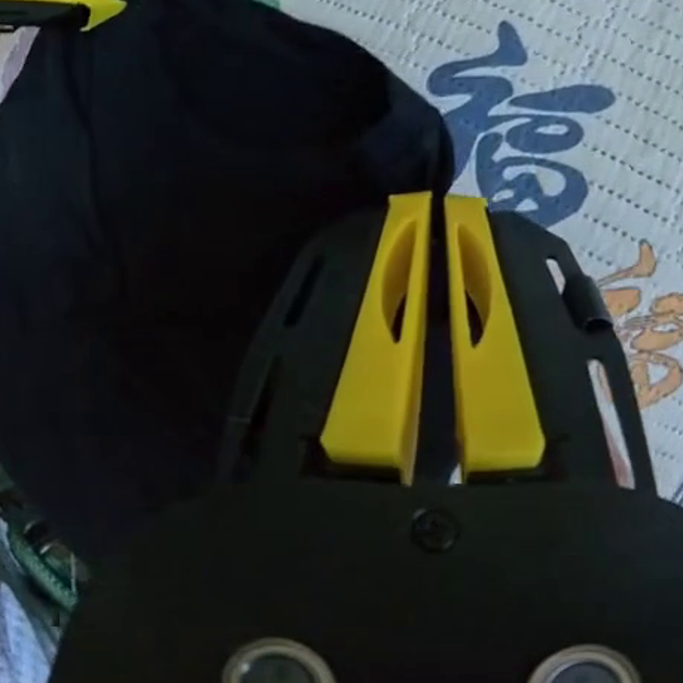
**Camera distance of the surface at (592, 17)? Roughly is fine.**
10 cm

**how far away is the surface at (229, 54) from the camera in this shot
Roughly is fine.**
16 cm

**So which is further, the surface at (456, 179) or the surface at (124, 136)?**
the surface at (124, 136)

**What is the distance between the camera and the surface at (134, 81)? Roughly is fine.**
19 cm

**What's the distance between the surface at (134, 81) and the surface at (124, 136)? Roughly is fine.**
3 cm

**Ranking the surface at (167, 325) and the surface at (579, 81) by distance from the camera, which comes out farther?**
the surface at (167, 325)

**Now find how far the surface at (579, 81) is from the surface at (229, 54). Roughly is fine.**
16 cm

